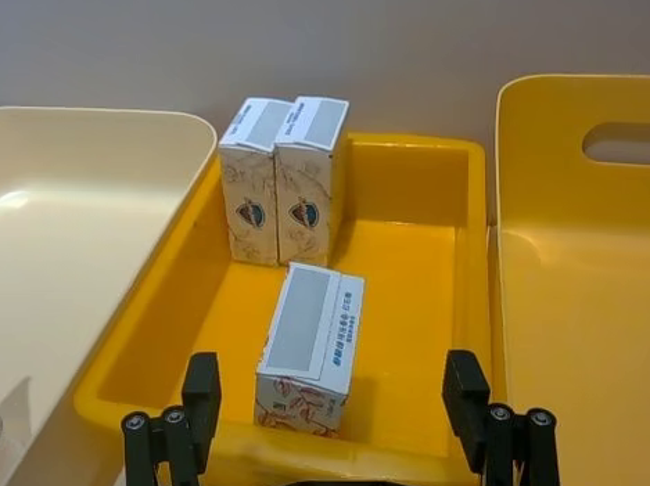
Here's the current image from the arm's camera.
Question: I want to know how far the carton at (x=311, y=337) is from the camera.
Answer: about 21.2 centimeters

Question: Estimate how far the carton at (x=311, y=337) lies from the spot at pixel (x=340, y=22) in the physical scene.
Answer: about 22.3 centimeters

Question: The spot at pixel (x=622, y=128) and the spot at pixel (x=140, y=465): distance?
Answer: about 34.7 centimeters

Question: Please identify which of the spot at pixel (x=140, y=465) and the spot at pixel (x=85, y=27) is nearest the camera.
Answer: the spot at pixel (x=140, y=465)

